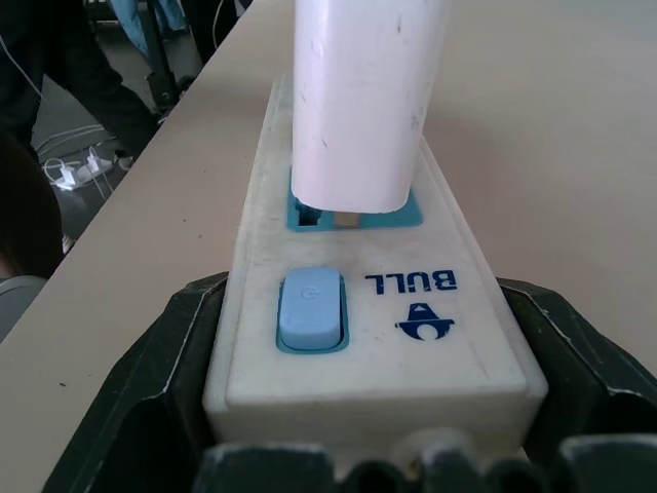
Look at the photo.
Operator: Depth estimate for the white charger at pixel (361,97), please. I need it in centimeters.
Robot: 6.5 cm
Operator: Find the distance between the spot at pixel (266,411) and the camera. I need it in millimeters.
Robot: 62 mm
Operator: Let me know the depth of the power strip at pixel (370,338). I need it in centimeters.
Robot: 7.0 cm
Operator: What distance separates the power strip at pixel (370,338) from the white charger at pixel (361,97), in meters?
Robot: 0.040 m
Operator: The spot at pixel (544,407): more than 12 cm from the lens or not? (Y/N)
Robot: N
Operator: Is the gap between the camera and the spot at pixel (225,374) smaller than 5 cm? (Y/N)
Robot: N
